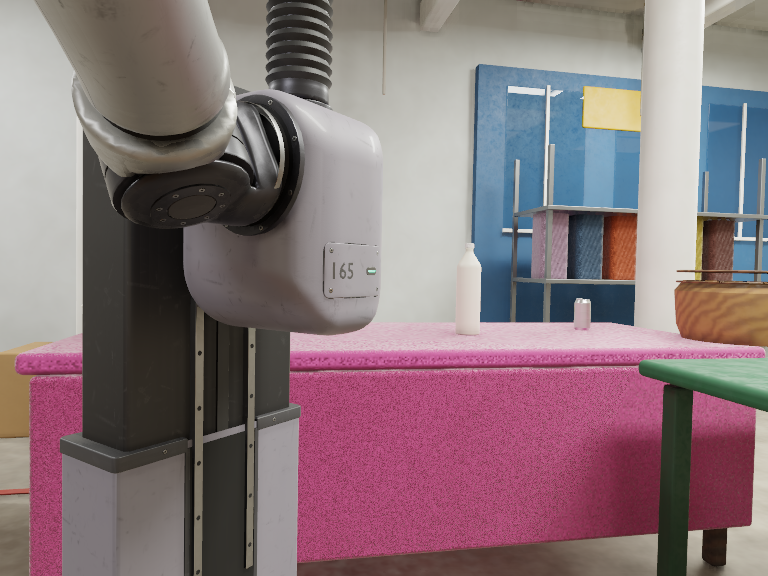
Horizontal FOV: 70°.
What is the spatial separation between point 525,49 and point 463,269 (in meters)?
3.347

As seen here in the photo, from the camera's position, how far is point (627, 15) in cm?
477.5

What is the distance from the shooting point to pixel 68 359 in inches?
56.82

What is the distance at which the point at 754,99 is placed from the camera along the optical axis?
4956 mm

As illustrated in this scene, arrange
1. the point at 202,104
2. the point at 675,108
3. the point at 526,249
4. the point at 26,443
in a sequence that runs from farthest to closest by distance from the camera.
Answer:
the point at 526,249
the point at 26,443
the point at 675,108
the point at 202,104

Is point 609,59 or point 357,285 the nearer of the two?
point 357,285

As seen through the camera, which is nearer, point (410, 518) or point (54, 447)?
point (54, 447)

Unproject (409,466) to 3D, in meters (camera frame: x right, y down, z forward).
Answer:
(0.075, 0.525, 1.621)

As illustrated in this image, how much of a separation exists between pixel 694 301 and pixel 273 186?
196.4 centimetres

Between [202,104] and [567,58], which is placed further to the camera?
[567,58]

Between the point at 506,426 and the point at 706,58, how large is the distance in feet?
15.781

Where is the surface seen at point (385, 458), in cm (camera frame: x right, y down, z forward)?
(0.4, 49.7, 160.6)

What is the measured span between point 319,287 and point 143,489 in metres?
0.279

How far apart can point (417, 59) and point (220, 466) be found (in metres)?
4.342

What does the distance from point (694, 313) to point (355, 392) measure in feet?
4.225

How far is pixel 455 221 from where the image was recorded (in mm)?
4539

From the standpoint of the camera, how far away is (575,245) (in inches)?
158.01

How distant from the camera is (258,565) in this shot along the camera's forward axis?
682 mm

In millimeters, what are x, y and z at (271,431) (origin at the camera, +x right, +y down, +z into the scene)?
(-141, 180, 693)

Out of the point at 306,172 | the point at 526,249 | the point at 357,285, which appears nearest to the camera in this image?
the point at 306,172

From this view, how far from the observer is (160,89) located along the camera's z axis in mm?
294

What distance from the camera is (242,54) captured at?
417.2cm

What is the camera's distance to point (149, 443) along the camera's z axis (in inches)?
21.93
